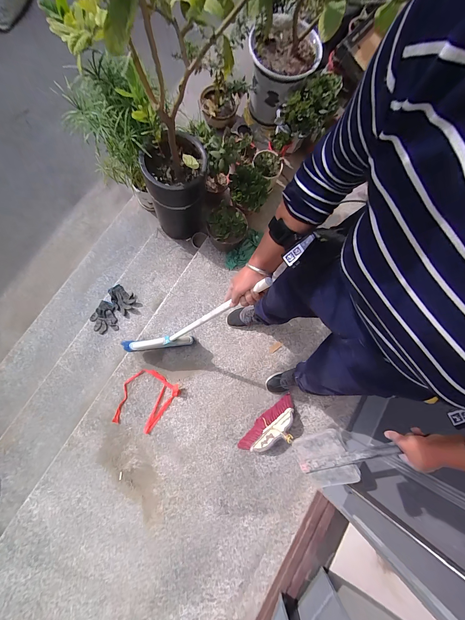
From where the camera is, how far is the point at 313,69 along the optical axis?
4.522ft

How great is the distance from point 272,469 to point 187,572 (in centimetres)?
58.9

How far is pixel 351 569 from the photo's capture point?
1.134 meters

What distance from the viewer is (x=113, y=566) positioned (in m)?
1.036

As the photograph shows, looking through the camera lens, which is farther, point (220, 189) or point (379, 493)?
point (220, 189)

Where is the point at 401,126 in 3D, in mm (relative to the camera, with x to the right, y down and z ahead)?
(135, -147, 206)

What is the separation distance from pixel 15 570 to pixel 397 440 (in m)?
1.604

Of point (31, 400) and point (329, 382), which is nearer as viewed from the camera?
point (329, 382)

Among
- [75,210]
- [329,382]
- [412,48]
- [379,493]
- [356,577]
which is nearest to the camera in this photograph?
[412,48]

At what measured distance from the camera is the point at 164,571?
3.435 feet

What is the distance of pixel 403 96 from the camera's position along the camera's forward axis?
0.195 meters

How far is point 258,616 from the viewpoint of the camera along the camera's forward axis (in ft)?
3.452

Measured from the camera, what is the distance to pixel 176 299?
4.185 ft

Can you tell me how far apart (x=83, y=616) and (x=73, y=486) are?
0.529 metres

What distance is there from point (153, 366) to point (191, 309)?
348 millimetres

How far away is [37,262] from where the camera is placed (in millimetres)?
1542

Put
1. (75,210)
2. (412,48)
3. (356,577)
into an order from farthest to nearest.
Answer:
(75,210)
(356,577)
(412,48)

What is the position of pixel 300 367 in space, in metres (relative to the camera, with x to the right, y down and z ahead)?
(0.291, 0.254, 1.058)

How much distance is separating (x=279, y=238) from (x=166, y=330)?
919 mm

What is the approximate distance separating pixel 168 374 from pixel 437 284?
1.154m

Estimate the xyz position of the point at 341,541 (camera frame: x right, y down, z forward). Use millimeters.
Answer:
(530, 1138, 1172)

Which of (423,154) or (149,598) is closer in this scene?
(423,154)

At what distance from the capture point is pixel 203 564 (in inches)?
42.58
